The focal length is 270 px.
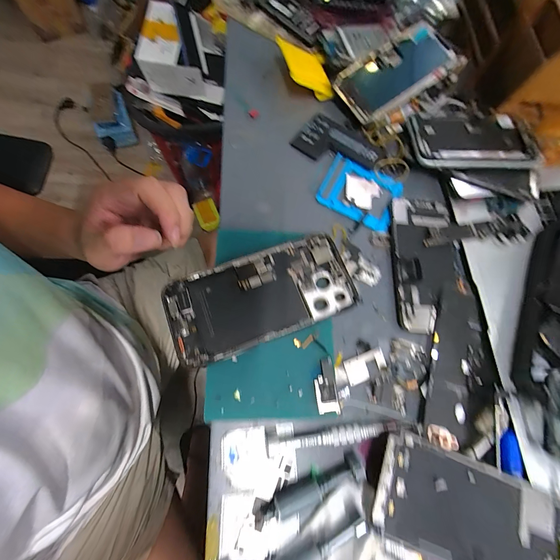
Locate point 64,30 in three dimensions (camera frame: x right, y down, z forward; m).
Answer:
(-0.973, -1.126, 1.217)

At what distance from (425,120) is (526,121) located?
119mm

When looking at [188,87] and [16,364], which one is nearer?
[16,364]

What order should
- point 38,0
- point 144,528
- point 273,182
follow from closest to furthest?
point 273,182 < point 144,528 < point 38,0

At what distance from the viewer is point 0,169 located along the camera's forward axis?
40.0cm

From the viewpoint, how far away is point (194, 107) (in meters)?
0.744

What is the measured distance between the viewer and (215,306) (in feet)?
0.756

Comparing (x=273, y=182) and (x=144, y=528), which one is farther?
(x=144, y=528)

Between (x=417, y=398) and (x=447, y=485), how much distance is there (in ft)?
0.205

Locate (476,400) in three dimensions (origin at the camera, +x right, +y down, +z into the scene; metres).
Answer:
(0.178, 0.109, 0.244)

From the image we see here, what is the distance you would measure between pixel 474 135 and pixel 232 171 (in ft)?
0.893

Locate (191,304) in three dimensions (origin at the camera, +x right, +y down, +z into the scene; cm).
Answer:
(-7.6, 2.1, 23.0)

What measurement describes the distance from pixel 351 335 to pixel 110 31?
1.852 m

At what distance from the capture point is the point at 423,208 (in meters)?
0.298

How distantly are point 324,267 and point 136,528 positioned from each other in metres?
0.456

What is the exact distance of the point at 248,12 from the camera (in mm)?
360

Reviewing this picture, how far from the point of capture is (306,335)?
0.236 metres

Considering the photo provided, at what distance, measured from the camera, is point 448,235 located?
0.945ft

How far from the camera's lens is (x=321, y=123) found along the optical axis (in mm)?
319

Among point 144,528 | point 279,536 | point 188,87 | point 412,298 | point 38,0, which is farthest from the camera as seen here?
point 38,0

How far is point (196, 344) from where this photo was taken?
22.7 centimetres

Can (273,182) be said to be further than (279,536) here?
Yes

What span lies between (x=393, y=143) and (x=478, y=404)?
28.0 centimetres
